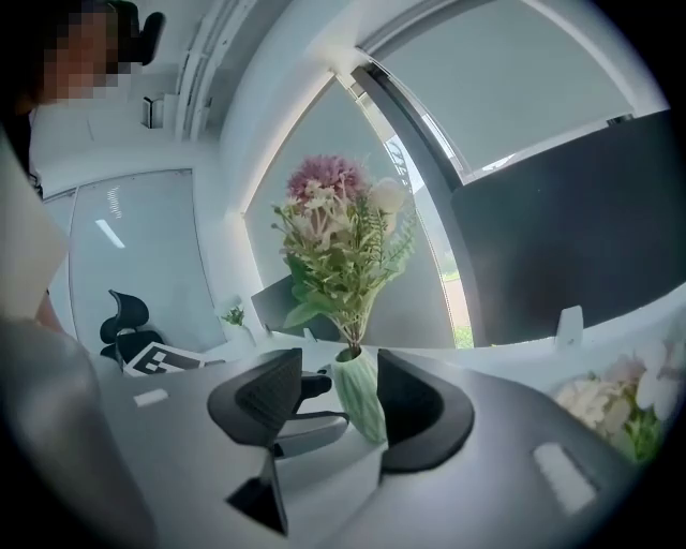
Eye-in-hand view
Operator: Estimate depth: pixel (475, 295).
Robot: 40.3 cm or so.
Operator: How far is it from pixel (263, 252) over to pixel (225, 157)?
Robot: It's about 90.1 cm.
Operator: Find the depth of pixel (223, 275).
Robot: Estimated at 110.9 cm.
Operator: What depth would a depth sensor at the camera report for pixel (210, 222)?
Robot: Roughly 110.7 cm.
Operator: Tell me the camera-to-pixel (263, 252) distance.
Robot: 109.1 cm from the camera.
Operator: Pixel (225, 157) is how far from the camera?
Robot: Roughly 100.2 cm from the viewpoint.
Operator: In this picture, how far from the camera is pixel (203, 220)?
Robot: The depth is 107.0 cm.
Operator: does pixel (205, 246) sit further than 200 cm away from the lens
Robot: No
